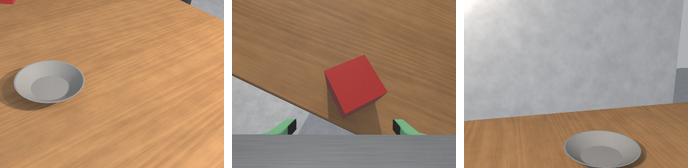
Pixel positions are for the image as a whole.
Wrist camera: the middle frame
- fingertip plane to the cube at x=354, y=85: 4.6 cm
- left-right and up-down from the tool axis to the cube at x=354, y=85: 1.0 cm right; 3.0 cm up
